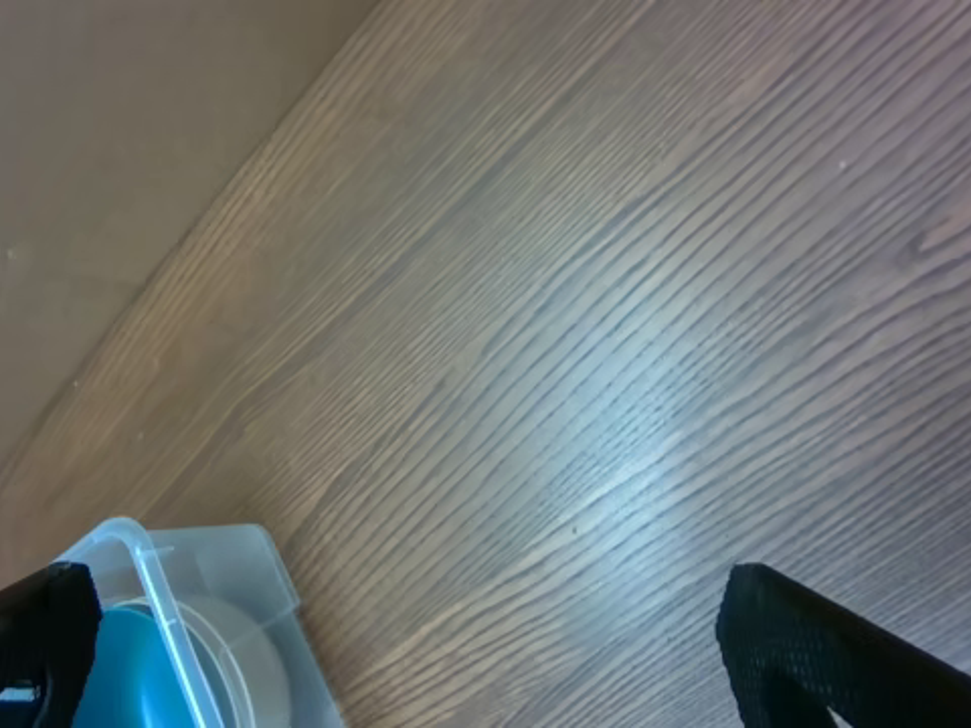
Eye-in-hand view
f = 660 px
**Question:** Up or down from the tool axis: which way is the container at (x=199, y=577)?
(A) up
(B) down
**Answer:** B

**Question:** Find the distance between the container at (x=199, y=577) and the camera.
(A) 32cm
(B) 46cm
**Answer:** B

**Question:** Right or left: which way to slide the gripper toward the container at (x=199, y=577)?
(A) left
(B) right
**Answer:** A

